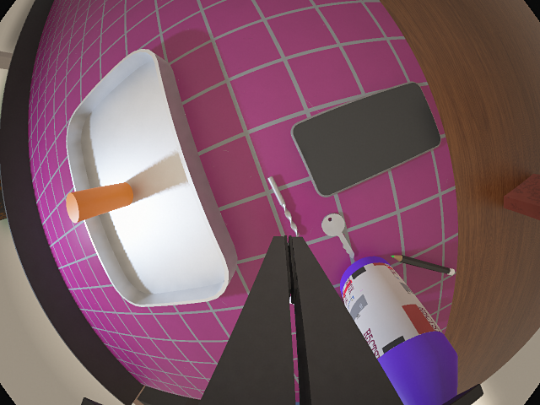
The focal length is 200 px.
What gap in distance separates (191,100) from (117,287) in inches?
10.51

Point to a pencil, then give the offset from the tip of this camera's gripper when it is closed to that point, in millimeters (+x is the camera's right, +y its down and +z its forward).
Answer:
[423, 264], offset (165, 47, 62)

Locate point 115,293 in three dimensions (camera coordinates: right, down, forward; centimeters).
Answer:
(-27.2, 15.9, 25.6)

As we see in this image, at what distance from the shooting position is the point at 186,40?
166 mm

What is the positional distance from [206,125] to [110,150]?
14.5 centimetres

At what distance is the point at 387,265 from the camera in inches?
6.72

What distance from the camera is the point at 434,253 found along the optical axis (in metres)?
0.179

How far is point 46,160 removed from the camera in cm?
23.3

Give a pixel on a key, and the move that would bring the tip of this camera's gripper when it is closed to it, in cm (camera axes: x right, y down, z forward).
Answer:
(336, 229), offset (5.4, 0.3, 7.2)

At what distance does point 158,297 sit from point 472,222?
4.445ft

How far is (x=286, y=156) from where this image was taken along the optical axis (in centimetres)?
18.1

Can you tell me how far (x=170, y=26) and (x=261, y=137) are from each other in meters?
0.201

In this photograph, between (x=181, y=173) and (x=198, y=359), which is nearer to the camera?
(x=181, y=173)

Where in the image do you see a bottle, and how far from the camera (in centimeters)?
(400, 332), 8.8 centimeters

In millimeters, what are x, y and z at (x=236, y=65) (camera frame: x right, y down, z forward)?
(-33, -137, 168)

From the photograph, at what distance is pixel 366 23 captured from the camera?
0.140 metres

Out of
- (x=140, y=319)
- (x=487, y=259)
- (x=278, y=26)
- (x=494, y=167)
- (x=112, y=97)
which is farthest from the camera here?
(x=487, y=259)

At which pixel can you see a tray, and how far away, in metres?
(163, 207), 0.204 metres

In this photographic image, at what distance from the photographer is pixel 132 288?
234 mm

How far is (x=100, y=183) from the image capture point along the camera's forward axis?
21.2 cm

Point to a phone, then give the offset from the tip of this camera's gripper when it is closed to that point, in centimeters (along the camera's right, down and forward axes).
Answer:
(365,137), offset (7.6, -8.1, 4.7)

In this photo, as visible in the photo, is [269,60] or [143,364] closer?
[269,60]

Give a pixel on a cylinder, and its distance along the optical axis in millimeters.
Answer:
(98, 201), 152 millimeters
